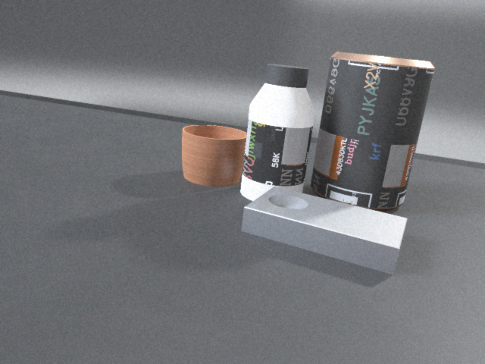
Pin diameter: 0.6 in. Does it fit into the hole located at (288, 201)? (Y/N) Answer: Y
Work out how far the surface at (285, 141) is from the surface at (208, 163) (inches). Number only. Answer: 2.6
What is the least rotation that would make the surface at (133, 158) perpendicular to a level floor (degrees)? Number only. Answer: 90
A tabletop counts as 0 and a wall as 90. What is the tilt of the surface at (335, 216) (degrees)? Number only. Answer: 0
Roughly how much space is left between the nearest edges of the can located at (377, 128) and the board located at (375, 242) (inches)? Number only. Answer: 1.3
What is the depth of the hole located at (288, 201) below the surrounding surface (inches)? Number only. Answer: 0.3
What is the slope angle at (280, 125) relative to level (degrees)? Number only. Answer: 89
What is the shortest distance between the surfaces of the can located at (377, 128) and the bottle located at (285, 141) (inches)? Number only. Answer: 0.4
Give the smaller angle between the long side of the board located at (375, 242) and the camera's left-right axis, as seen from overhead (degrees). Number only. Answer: 25
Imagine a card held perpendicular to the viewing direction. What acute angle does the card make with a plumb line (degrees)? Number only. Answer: 18
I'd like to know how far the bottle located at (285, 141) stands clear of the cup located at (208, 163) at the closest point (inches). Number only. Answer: 0.2
